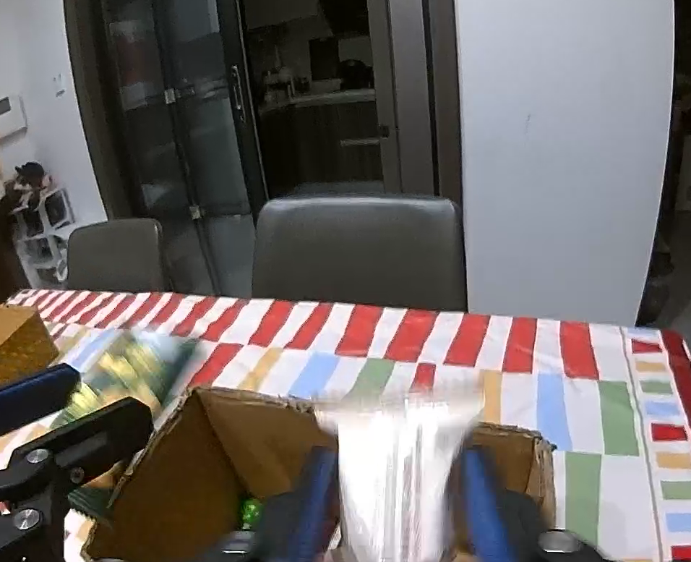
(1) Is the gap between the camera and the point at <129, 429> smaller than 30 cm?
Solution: Yes
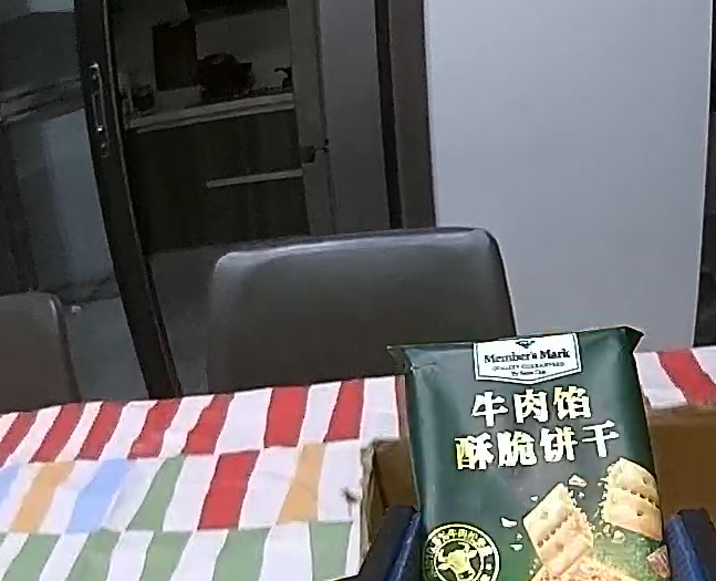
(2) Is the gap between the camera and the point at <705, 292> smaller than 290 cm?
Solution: Yes
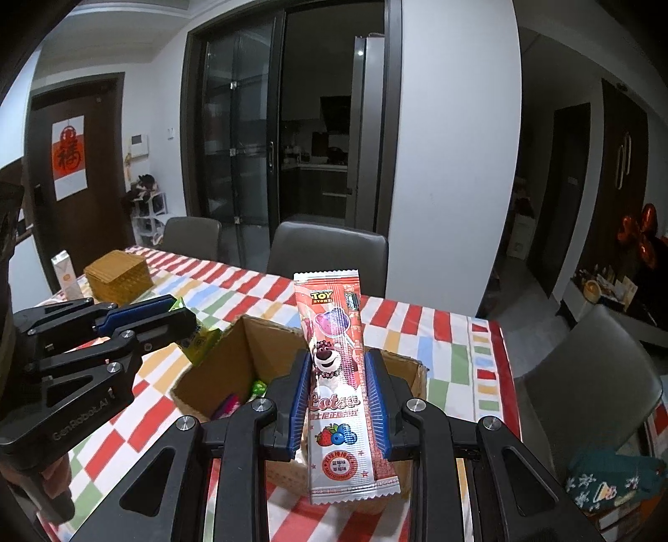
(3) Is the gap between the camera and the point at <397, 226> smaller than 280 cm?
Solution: Yes
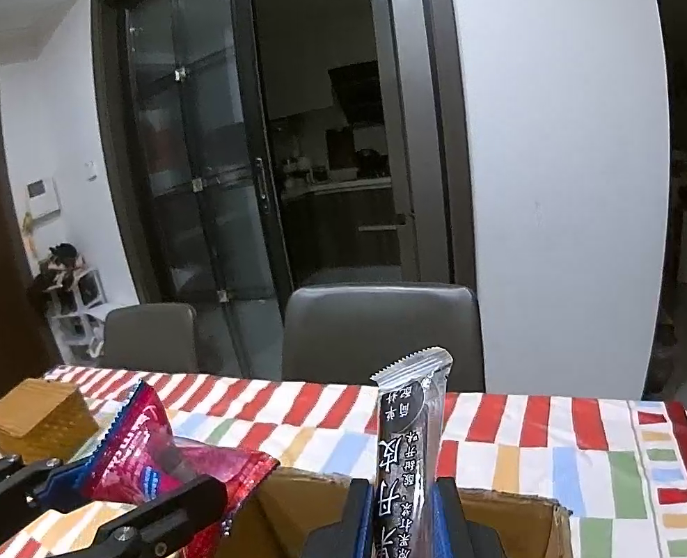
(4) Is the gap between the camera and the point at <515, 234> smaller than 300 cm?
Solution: Yes
